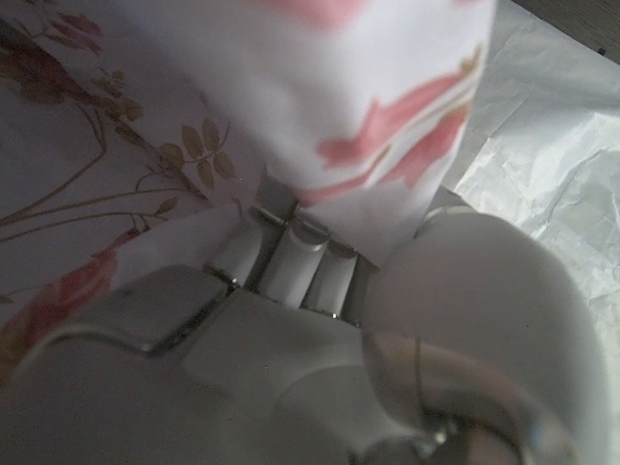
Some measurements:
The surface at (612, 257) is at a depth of 48.0 centimetres.
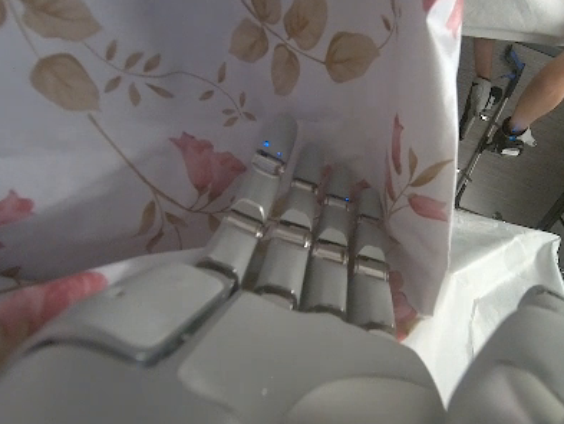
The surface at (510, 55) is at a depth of 133.6 centimetres.
